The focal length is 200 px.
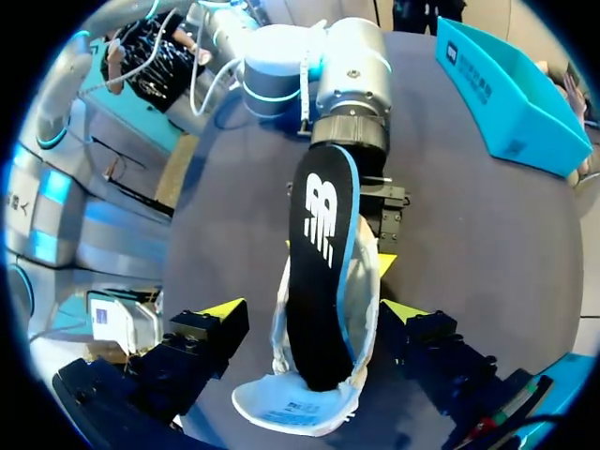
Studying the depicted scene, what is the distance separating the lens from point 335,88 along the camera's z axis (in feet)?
0.568

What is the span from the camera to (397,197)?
187mm

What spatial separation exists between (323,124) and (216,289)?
0.959ft

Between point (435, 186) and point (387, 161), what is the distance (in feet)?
0.262

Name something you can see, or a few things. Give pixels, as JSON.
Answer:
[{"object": "shoe", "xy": [295, 407]}, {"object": "insole", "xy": [319, 244]}]

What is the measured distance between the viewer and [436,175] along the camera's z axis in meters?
0.242

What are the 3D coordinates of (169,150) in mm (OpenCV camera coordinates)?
(-1756, -976, 1785)

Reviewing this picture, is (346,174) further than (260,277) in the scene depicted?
No

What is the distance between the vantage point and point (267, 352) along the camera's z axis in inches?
9.58

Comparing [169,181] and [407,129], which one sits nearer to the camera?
[407,129]

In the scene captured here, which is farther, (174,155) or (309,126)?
(174,155)

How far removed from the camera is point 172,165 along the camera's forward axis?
1.748 m

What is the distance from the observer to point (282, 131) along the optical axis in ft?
1.106

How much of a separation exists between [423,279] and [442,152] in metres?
0.199

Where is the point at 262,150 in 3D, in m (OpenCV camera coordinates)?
(-0.094, -0.149, 0.337)

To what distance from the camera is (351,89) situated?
6.62 inches

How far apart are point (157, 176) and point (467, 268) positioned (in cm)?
262.4

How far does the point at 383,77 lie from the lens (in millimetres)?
173
